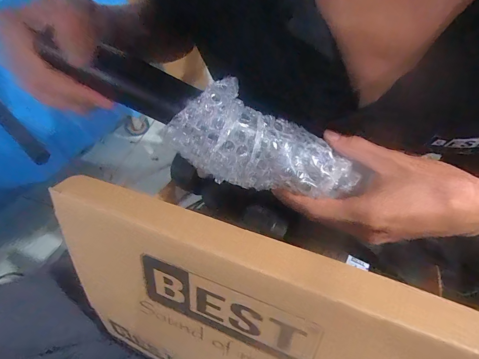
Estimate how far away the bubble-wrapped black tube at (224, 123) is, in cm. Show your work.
Opposite edges: (39, 38), (367, 175)
Actual size ≈ 27.4 cm
Apparent size = sqrt((367 - 39)^2 + (175 - 38)^2) = 355 px
Focal length ≈ 290 px
Distance = focal length * actual size / apparent size = 290 * 27.4 / 355 = 22.4 cm
